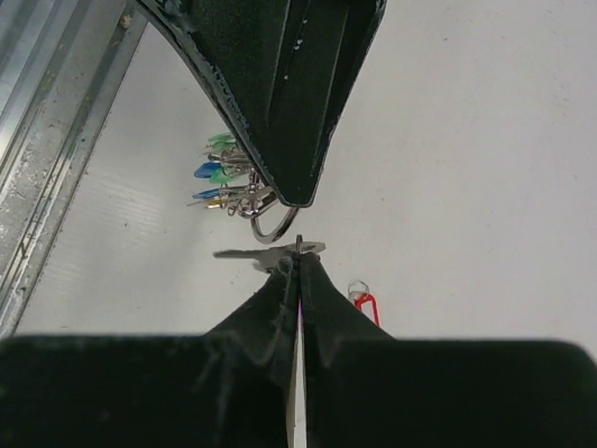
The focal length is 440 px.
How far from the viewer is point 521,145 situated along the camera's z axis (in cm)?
50.7

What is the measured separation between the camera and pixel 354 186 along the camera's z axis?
0.414m

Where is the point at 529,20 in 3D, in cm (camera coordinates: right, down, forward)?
(28.2, -24.8, 51.6)

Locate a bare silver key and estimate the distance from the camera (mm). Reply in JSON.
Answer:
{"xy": [257, 256], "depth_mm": 374}

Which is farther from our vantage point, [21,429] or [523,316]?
[523,316]

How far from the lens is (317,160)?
164 mm

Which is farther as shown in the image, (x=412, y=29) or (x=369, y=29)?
(x=412, y=29)

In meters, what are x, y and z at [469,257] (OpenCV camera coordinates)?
(0.186, 0.036, 0.473)

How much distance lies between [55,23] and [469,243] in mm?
431

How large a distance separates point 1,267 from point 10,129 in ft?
0.317

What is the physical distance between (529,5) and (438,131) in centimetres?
22.5

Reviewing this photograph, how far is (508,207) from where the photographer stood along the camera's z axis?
49.7 cm

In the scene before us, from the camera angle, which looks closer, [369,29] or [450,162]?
[369,29]

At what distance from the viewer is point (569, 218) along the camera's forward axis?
54.1 cm

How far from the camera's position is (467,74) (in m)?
0.473

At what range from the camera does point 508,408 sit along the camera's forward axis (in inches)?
1.23

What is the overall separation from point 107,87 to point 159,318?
7.15 inches

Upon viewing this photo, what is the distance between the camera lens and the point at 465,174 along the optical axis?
471 mm
